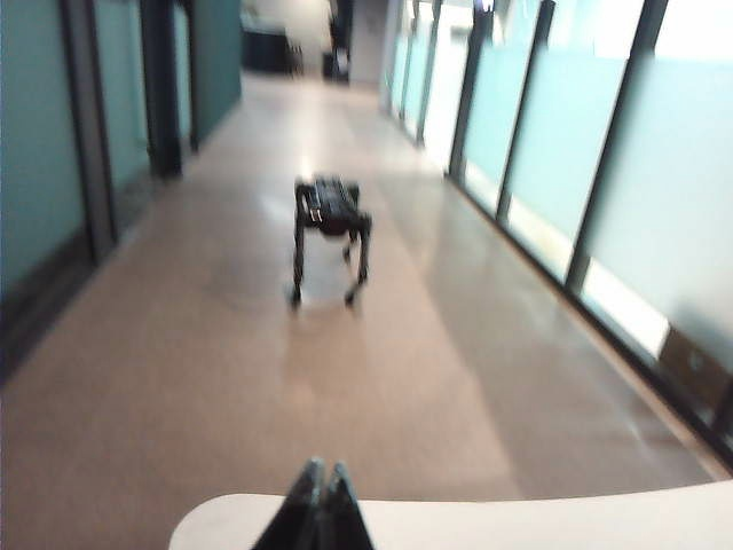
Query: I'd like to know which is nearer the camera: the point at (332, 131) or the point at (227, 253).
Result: point at (227, 253)
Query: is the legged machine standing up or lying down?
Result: it's standing up on its legs.
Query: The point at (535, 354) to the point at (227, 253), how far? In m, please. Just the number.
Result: 1.70
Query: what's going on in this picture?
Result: a black four-legged robot is in a long hallway lined with glass panels, with a white surface and dark gripper tips in the foreground.
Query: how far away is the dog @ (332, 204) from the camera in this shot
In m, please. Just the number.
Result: 2.36
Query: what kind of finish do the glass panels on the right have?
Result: frosted, with clear parts
